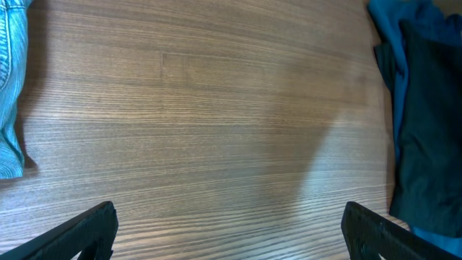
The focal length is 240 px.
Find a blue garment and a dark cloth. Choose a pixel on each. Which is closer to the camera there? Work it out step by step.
Blue garment: at (13, 19), depth ≈ 23.5 cm
Dark cloth: at (427, 196), depth ≈ 50.6 cm
Depths: 23.5 < 50.6
Answer: blue garment
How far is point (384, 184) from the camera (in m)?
0.479
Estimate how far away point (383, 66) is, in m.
0.545
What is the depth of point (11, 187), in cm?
23.7
